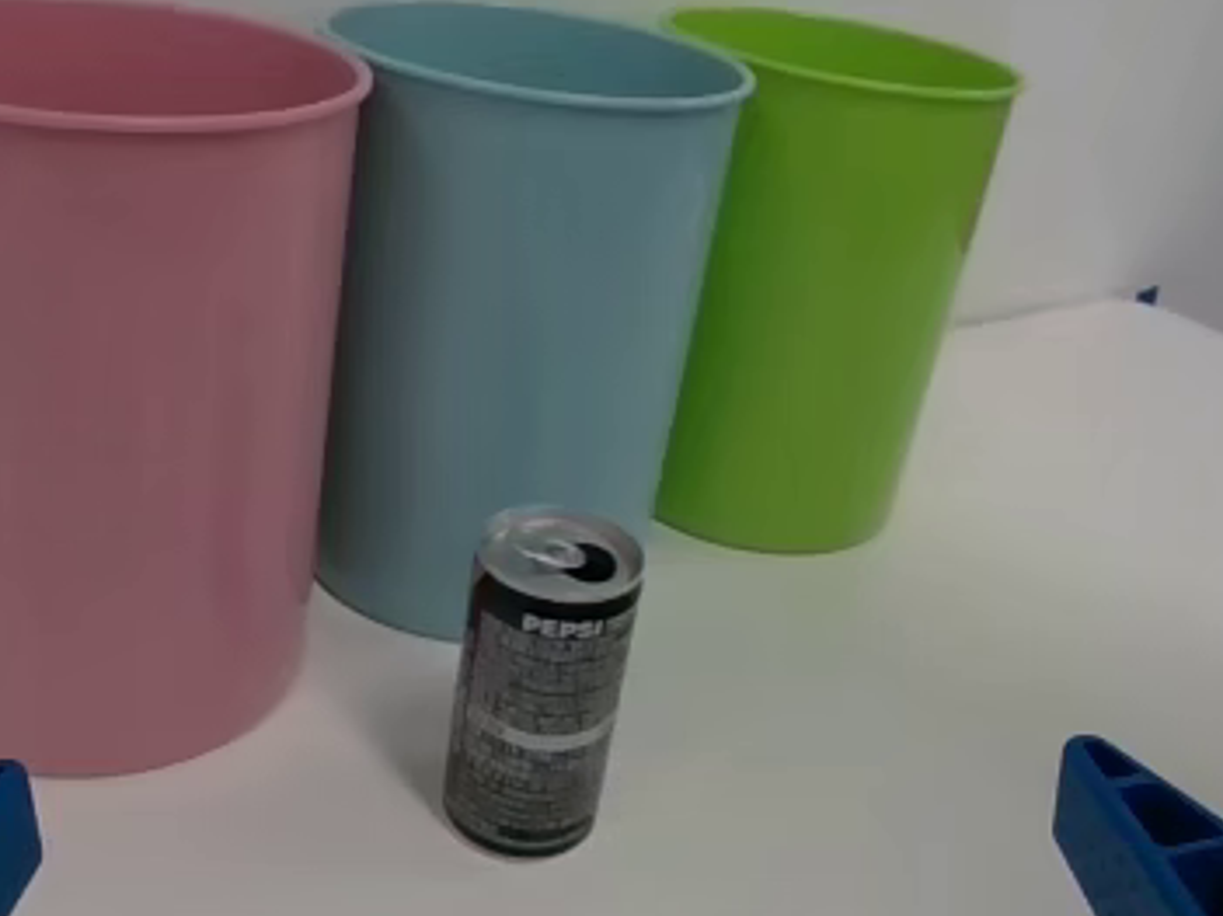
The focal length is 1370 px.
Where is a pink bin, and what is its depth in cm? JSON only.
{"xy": [92, 322], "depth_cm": 37.8}
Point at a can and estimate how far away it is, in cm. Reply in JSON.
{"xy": [548, 625], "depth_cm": 40.0}
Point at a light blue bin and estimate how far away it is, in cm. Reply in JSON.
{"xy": [527, 245], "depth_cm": 47.2}
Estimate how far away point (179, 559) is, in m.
0.425
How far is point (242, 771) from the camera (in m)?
0.463
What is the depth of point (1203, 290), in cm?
110.4
